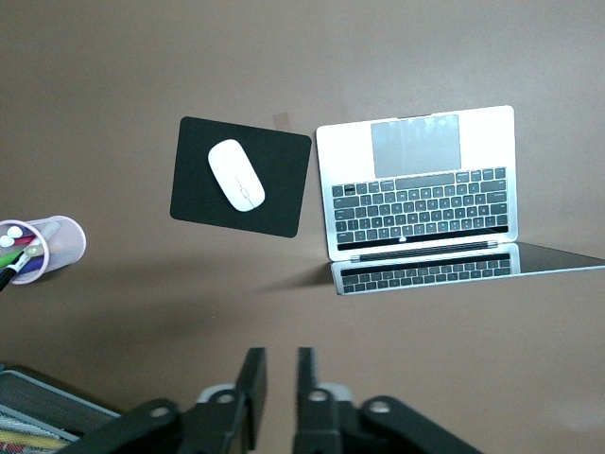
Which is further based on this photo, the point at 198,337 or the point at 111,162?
the point at 198,337

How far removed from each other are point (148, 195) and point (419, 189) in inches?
16.78

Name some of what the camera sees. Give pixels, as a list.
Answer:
- wire tray (38,416)

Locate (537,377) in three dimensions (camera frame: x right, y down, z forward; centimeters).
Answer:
(39.4, 24.9, 61.6)

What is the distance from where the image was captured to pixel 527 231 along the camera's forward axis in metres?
0.583

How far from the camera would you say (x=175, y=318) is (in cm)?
60.8

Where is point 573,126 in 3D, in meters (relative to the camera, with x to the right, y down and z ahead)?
(0.413, -0.162, 0.560)

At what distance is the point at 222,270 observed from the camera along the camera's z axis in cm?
59.6

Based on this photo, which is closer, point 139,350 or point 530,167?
point 530,167

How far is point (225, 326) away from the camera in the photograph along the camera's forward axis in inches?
23.98

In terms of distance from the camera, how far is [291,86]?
1.827ft

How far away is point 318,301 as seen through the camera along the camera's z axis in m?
0.602

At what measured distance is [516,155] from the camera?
567mm

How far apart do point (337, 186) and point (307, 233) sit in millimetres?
88

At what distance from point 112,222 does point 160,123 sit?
0.177 meters

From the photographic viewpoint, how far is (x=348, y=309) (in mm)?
603

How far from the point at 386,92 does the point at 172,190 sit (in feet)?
1.199
